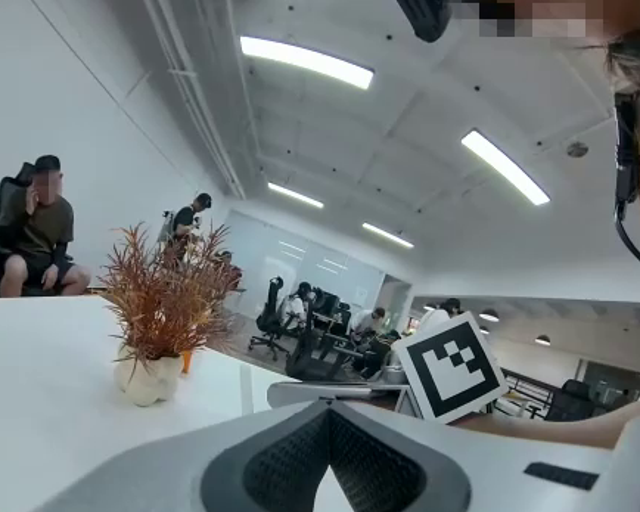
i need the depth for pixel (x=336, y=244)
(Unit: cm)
The range from the camera to pixel (x=336, y=244) is 586.6 centimeters.

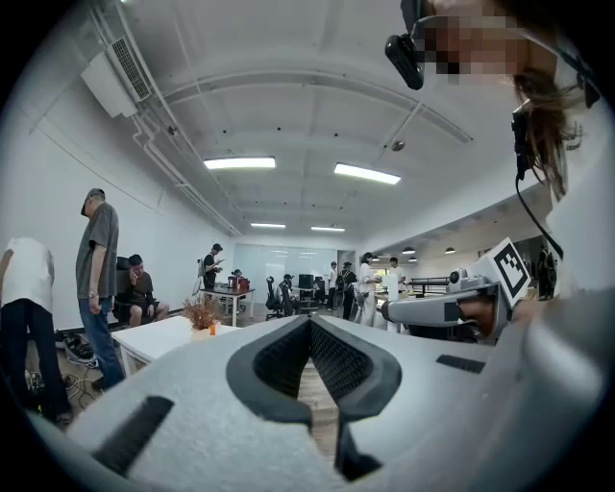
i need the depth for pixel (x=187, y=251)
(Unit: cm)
The range from the camera to pixel (x=187, y=251) is 326.0 centimeters.

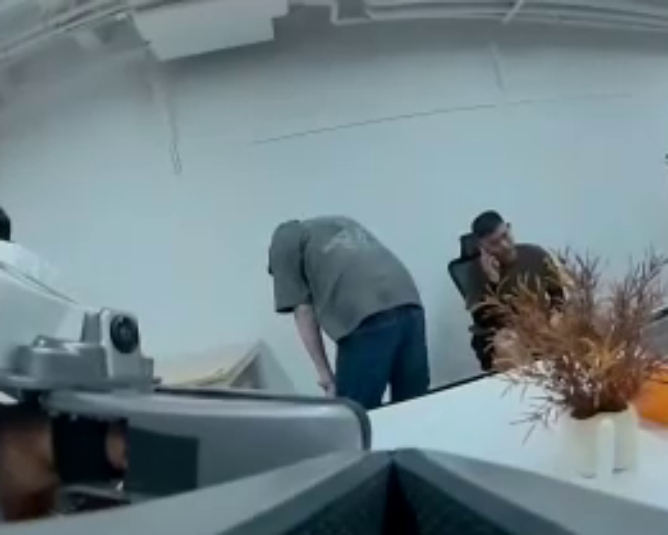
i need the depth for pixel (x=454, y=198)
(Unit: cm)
The range from the camera to pixel (x=454, y=198) is 282.0 centimeters.

